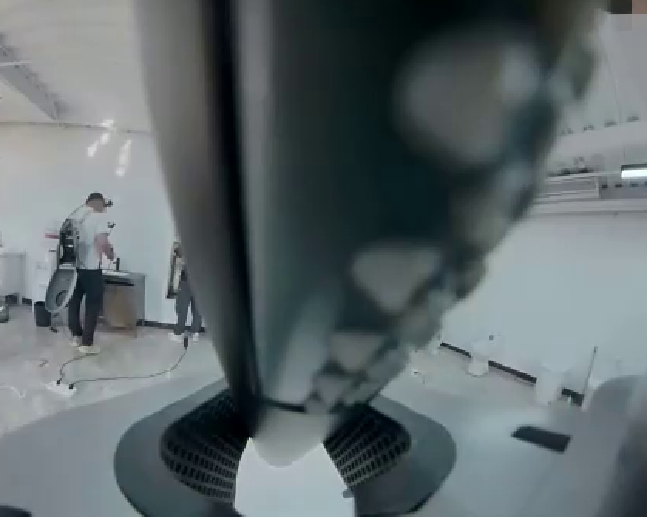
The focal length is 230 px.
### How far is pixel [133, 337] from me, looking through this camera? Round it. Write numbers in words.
Two hundred sixteen centimetres

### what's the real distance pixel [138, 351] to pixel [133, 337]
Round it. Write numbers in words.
Forty centimetres

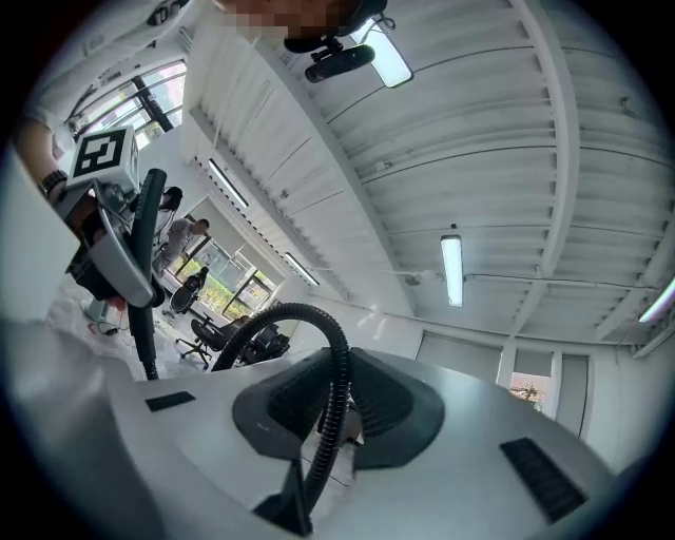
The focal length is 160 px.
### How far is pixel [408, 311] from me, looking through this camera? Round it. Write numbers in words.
Three hundred centimetres

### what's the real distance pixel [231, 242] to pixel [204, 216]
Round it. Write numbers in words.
One hundred six centimetres

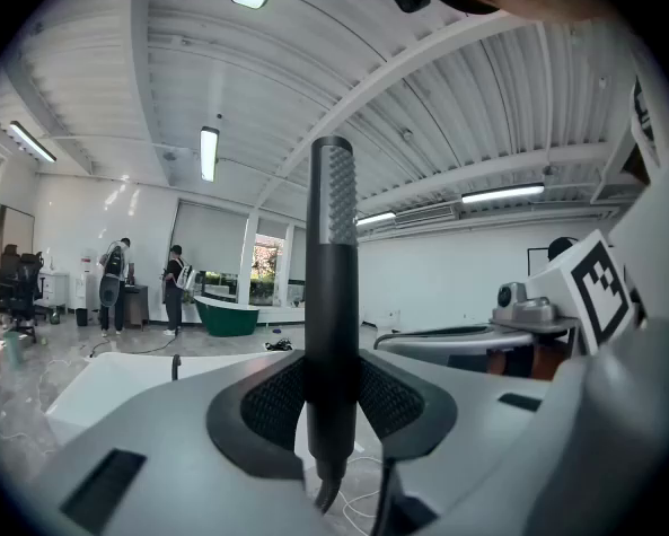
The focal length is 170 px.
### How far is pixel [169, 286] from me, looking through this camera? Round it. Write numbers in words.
Two hundred twenty-two centimetres

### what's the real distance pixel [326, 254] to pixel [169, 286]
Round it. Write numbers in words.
Three hundred fifty-six centimetres

